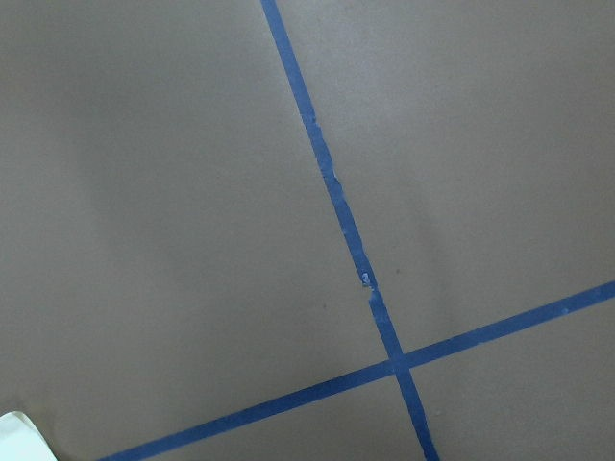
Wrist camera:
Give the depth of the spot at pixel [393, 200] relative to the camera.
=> 30.4 cm
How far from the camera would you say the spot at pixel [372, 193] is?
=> 30.6 cm
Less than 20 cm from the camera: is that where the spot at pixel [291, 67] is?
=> No
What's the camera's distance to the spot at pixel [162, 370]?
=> 31.0 cm
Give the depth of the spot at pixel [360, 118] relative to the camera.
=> 31.1 cm
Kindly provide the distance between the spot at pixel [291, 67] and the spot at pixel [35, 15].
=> 20.8 cm
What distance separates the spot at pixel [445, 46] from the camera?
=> 30.9 cm
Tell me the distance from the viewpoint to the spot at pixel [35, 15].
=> 34.4 cm
